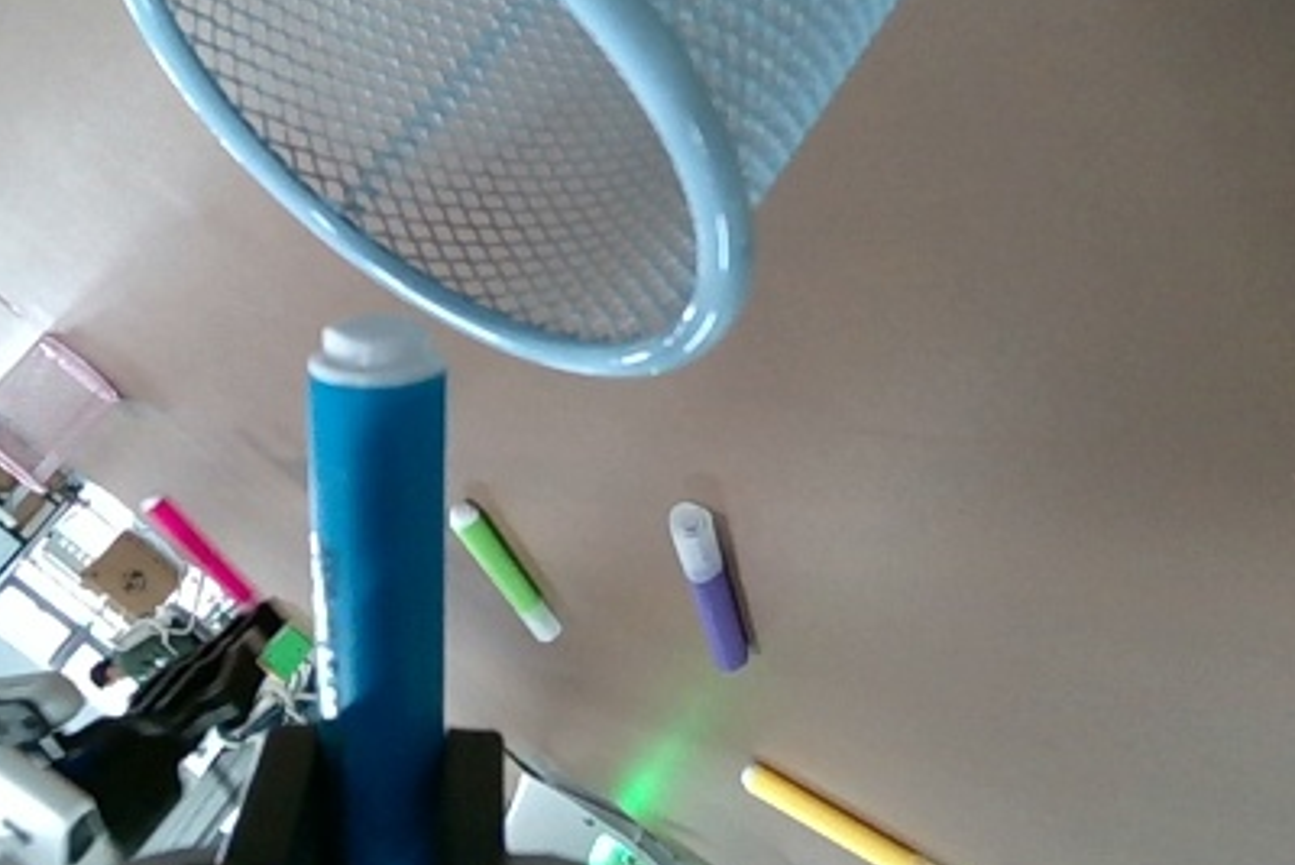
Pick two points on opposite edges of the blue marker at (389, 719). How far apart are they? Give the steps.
Real span: about 1.5 cm
Edges: (318, 719), (445, 719)
Apparent span = 445 - 318 = 127 px
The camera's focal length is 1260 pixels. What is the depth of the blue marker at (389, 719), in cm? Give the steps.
Distance = focal length * real span / apparent span = 1260 * 1.5 / 127 = 14.9 cm
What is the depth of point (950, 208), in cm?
24.5
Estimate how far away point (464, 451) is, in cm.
56.6
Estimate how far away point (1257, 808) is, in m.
0.365
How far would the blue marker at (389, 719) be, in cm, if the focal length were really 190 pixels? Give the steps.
Distance = focal length * real span / apparent span = 190 * 1.5 / 127 = 2.2 cm
